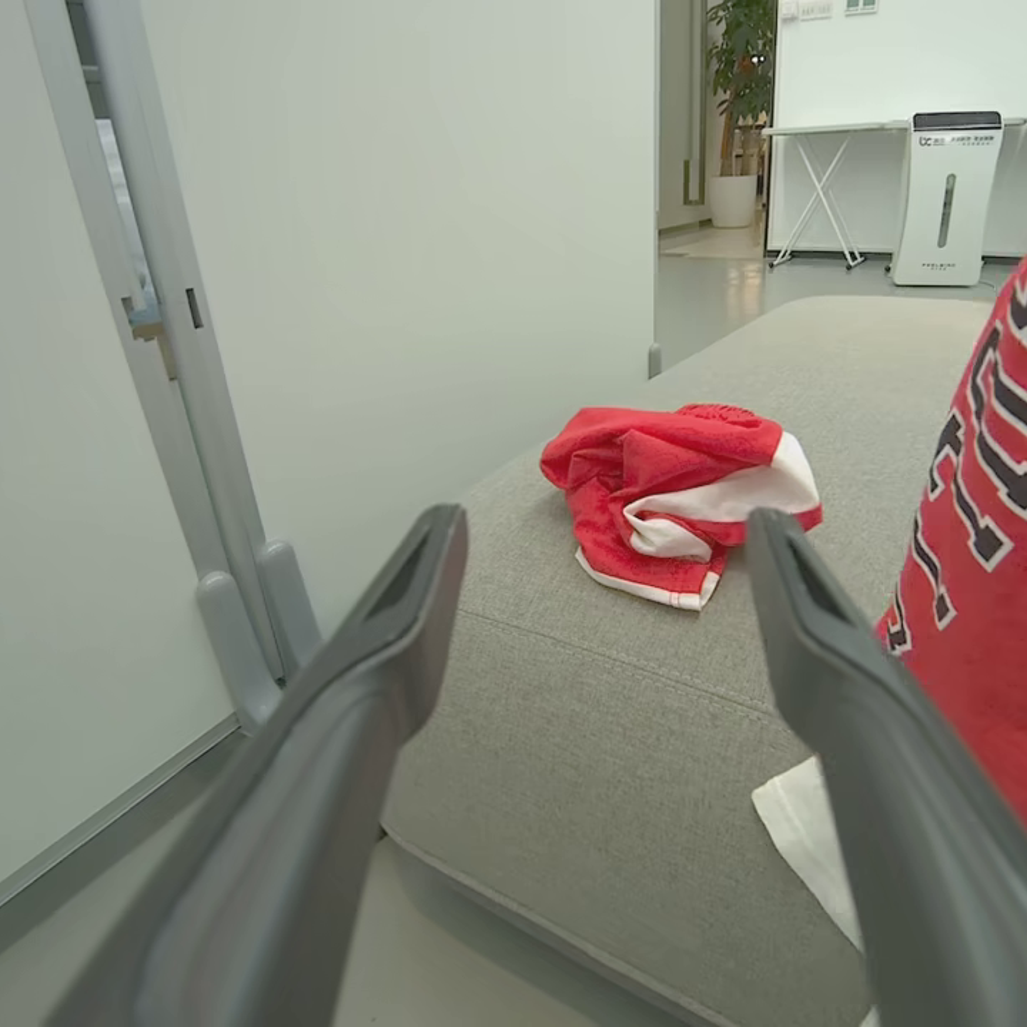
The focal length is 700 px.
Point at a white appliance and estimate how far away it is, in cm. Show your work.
Pixel: (956, 140)
Endpoints: (904, 193), (989, 204)
Apparent size = √((989 - 904)² + (204 - 193)²) = 86 px
Actual size ≈ 28.7 cm
Distance from the camera = focal length × actual size / apparent size = 700 × 28.7 / 86 = 233.6 cm
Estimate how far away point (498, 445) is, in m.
1.002
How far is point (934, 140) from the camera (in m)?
2.418
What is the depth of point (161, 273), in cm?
56.9
